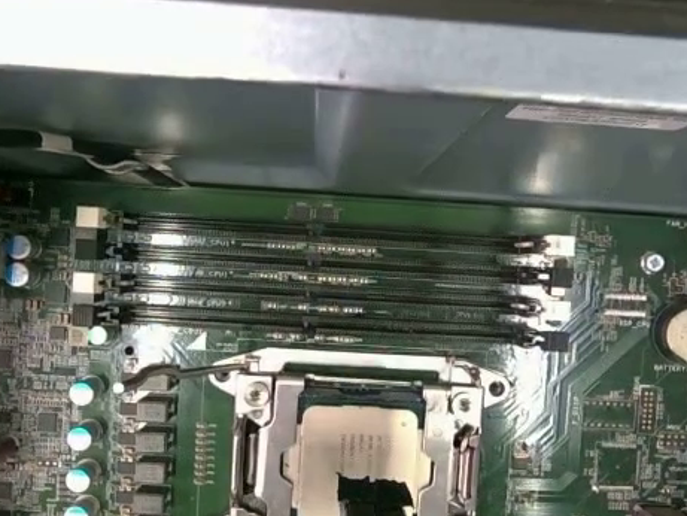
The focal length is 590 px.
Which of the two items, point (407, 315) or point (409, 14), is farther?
point (407, 315)

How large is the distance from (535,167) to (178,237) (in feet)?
0.386

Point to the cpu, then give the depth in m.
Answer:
[362,443], 0.196 m

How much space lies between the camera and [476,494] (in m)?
0.201

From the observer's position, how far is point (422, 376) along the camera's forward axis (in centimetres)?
20.2

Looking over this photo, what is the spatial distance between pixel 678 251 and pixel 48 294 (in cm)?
22.1

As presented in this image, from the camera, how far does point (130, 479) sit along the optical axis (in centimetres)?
19.9

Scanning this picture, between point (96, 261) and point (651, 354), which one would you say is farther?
point (651, 354)

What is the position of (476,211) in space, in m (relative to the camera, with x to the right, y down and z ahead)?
(0.045, -0.016, 0.204)

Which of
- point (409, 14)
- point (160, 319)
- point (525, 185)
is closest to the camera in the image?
point (409, 14)

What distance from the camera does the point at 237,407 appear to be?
198 millimetres

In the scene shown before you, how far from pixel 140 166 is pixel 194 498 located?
114 mm

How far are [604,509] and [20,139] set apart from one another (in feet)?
0.723

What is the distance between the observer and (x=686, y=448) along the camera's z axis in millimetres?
209

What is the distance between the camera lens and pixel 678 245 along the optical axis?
0.687 ft

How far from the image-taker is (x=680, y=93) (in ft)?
0.179

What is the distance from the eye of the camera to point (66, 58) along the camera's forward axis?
5.2 cm

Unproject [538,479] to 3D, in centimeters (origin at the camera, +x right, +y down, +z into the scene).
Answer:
(6.9, 7.9, 20.7)
